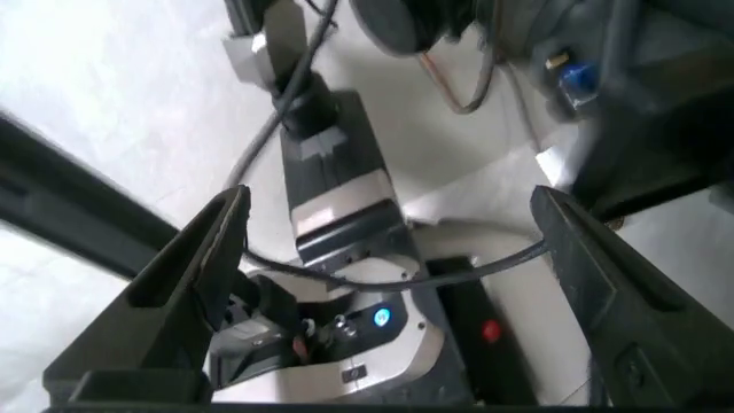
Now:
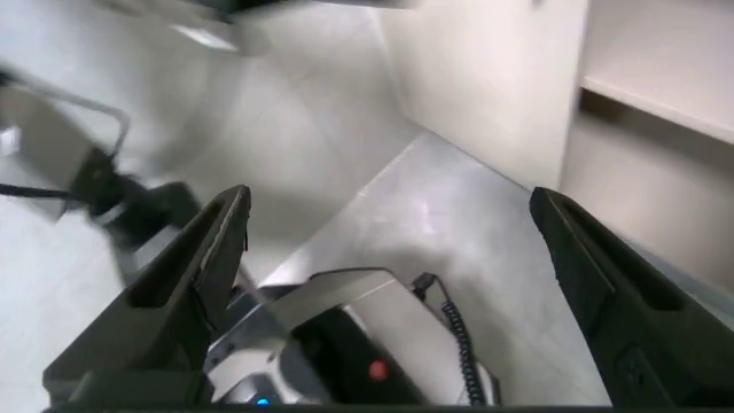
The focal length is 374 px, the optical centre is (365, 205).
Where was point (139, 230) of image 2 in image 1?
[310, 124]
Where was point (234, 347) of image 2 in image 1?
[370, 253]
